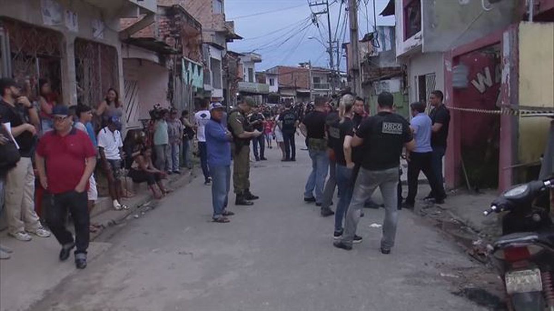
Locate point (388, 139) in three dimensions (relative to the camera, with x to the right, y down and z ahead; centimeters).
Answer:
(122, -17, 702)

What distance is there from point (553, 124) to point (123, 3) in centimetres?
917

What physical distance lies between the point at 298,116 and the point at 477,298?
16.9 metres

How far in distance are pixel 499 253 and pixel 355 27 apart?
17.7m

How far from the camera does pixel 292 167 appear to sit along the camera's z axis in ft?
56.9

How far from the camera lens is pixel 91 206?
9086mm

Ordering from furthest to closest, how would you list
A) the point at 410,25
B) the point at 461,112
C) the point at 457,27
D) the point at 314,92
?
the point at 314,92
the point at 410,25
the point at 457,27
the point at 461,112

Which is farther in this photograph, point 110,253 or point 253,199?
point 253,199

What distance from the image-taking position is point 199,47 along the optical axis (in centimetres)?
2767

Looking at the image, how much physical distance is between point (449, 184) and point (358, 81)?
11.0m

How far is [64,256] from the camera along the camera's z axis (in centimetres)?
684

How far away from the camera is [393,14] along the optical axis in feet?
98.9

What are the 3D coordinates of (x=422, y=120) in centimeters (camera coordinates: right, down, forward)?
(227, -54, 998)

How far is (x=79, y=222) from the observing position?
261 inches

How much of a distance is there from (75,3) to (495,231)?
8.48 meters

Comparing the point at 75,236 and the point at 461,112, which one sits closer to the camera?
the point at 75,236

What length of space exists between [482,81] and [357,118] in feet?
12.1

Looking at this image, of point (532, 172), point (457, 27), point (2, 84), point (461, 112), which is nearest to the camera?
point (2, 84)

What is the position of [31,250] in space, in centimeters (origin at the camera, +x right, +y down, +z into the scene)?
(-271, 105, 705)

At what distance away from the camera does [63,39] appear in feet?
37.5

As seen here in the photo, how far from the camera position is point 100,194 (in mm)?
10367

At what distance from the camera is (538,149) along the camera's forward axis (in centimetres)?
887

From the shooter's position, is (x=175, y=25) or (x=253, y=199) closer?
(x=253, y=199)
